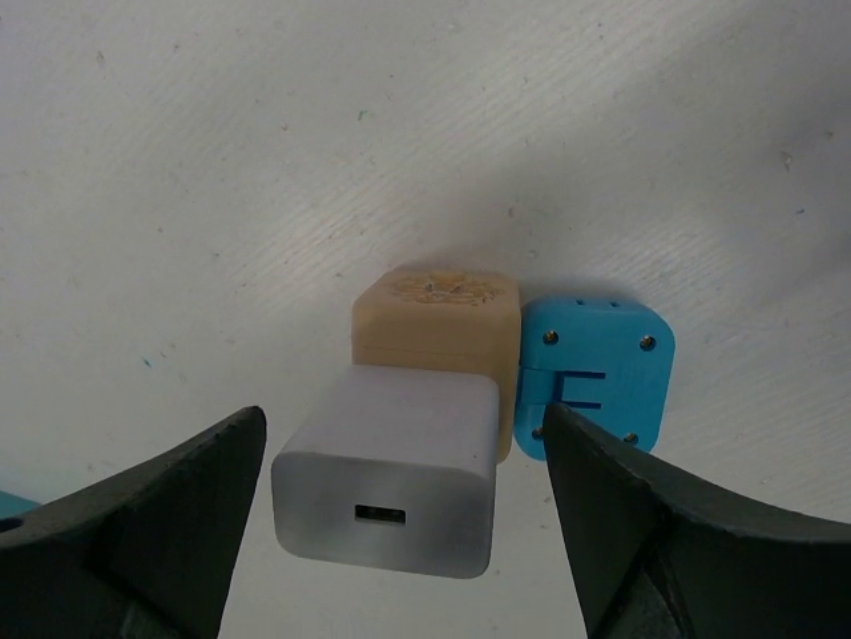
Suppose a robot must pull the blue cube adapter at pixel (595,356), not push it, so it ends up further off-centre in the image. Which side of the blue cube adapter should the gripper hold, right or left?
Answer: Right.
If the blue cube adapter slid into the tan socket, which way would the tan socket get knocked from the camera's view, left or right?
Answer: Left.
